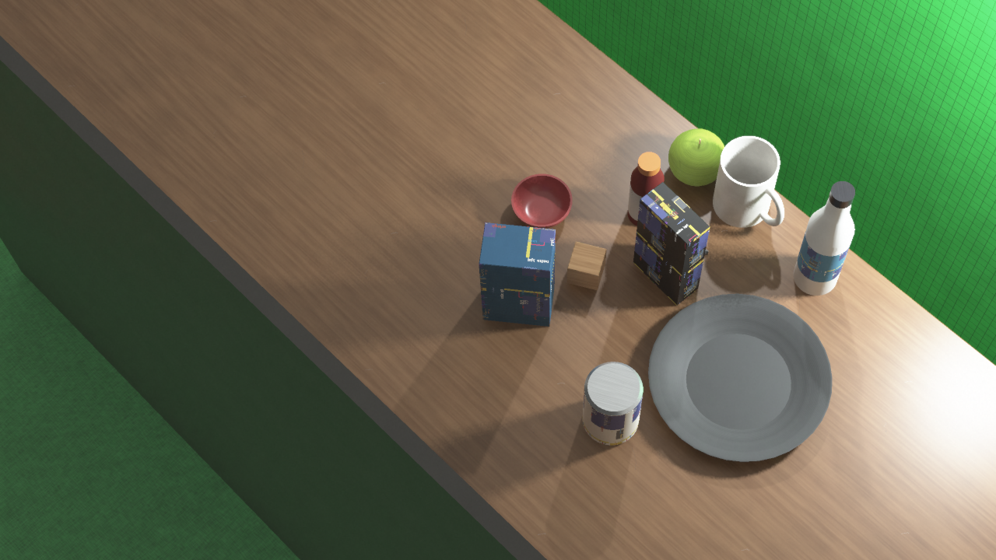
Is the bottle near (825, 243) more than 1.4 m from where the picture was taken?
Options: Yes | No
Yes
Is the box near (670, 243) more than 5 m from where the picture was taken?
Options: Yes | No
No
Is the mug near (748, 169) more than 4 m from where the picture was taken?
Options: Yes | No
No
